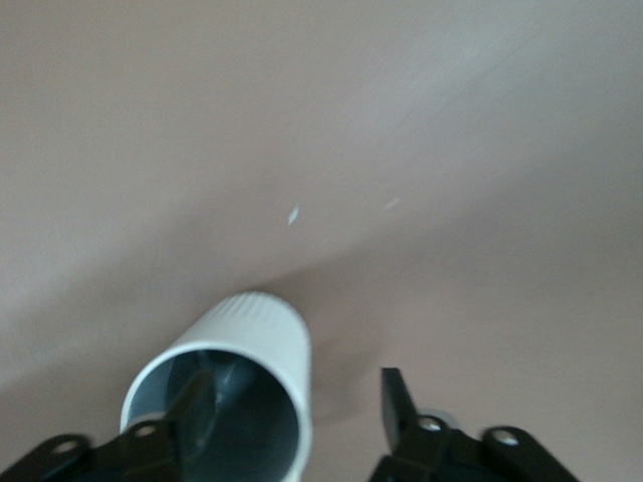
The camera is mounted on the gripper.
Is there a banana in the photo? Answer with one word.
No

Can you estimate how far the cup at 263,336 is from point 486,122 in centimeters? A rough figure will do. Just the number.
19

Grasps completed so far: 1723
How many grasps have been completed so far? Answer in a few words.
1723 grasps

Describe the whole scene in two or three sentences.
A white, hollow cylindrical object with a ridged far end sits on a plain greyish-beige surface, with its dark open end facing the camera. Two black gripper fingers with metal screws reach in from the bottom edge, and the left one overlaps the opening. A couple of small pale marks show on the surface beyond it.

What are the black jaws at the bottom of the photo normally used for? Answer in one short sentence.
They are used to grip and hold objects.

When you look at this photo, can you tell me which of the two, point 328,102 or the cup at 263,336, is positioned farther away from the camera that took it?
point 328,102

